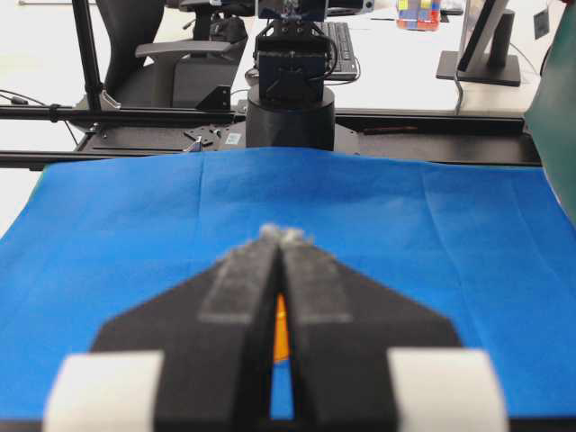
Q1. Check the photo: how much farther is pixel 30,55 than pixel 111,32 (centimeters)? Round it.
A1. 85 cm

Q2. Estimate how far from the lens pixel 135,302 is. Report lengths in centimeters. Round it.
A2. 57 cm

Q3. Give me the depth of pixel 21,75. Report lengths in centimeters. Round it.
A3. 221 cm

